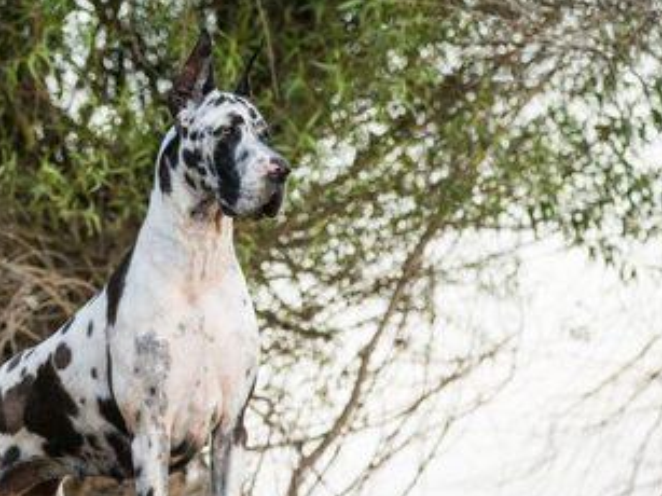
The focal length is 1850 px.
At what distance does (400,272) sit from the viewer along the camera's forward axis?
9308mm

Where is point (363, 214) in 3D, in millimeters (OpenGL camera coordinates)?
(160, 166, -9251)

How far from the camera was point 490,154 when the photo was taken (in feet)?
29.9

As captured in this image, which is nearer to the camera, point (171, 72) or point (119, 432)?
point (119, 432)

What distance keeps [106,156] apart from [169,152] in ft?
7.91

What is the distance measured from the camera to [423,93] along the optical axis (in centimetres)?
919

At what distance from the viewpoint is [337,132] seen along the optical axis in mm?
8991

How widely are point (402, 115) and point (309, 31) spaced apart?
640mm

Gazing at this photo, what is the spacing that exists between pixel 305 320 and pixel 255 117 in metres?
3.43

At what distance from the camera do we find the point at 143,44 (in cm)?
888

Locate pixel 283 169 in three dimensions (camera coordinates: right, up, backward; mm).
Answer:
(-146, 241, -5694)

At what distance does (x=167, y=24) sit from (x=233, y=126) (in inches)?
114

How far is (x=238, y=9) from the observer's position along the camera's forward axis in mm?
9240

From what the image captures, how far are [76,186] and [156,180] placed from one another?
8.05 feet

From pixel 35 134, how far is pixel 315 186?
138 cm

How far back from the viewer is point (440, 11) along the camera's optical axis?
29.5 ft

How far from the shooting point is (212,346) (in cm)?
600

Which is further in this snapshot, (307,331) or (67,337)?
(307,331)

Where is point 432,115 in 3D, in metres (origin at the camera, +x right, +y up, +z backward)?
(0.49, 0.65, -9.15)

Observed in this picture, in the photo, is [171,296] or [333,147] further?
[333,147]

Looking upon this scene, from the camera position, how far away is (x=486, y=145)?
29.4ft
